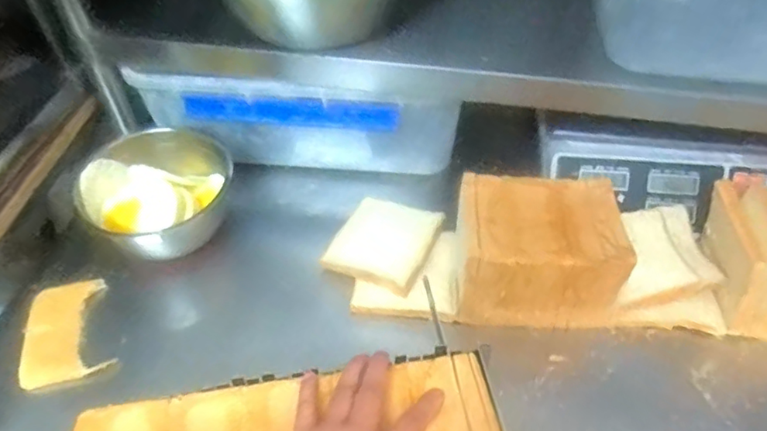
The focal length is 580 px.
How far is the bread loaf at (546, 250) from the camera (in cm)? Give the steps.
Edge pixels: (457, 254), (635, 254)
Physical size ≈ 18.9 cm
Apparent size = 635 − 457 = 178 px
Depth = focal length × physical size ÷ apparent size = 580 × 18.9 ÷ 178 = 61.6 cm
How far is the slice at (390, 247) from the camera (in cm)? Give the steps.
Edge pixels: (340, 229), (426, 260)
Physical size ≈ 10.5 cm
Apparent size = √((426 − 340)² + (260 − 229)²) = 91 px
Depth = focal length × physical size ÷ apparent size = 580 × 10.5 ÷ 91 = 66.9 cm
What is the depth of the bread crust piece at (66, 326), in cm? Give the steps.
Edge pixels: (69, 283), (68, 382)
Physical size ≈ 10.5 cm
Apparent size = √((69 − 68)² + (382 − 283)²) = 99 px
Depth = focal length × physical size ÷ apparent size = 580 × 10.5 ÷ 99 = 61.5 cm
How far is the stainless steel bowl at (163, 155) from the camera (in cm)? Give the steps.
Edge pixels: (72, 193), (228, 193)
Physical size ≈ 18.0 cm
Apparent size = 228 − 72 = 156 px
Depth = focal length × physical size ÷ apparent size = 580 × 18.0 ÷ 156 = 66.9 cm
